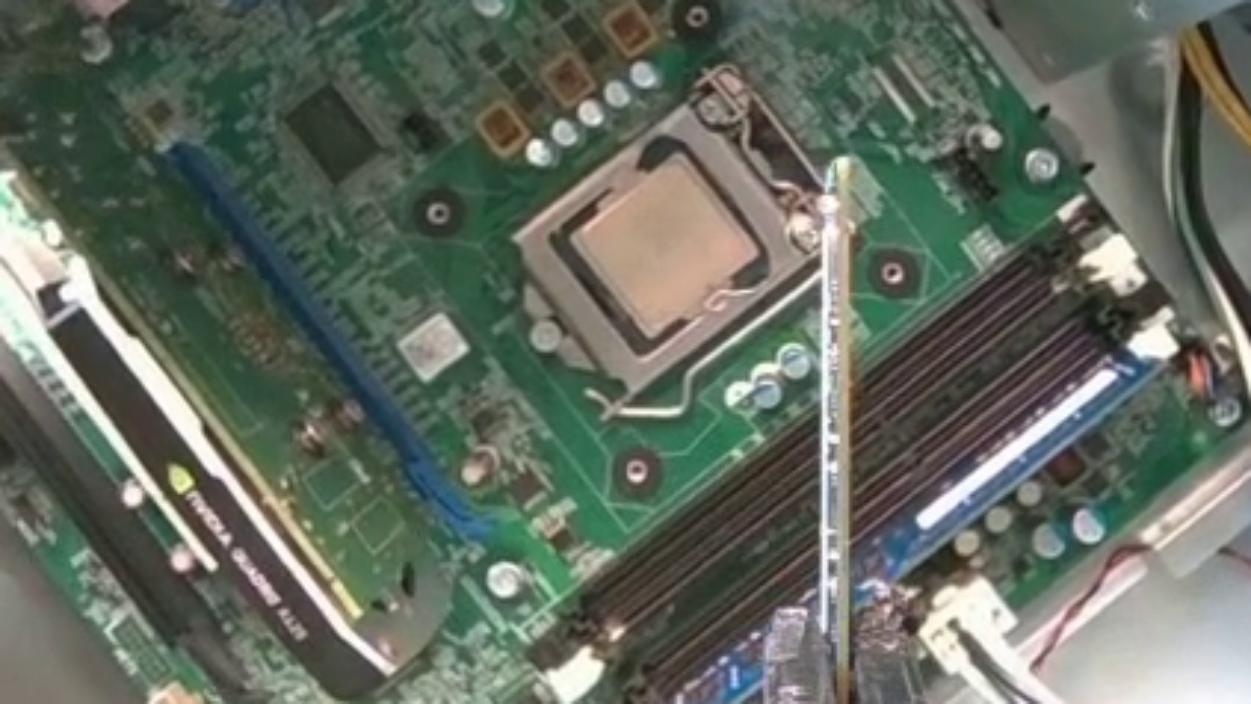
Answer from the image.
> The CPU socket at column 660, row 252 — how wide is it in reality?
46 mm
> At what distance from the camera does the CPU socket at column 660, row 252 appear?
267 mm
> how far between the motherboard at column 344, row 273 and the CPU socket at column 660, row 252
73 mm
> how long the CPU socket at column 660, row 252 in real life
68 mm
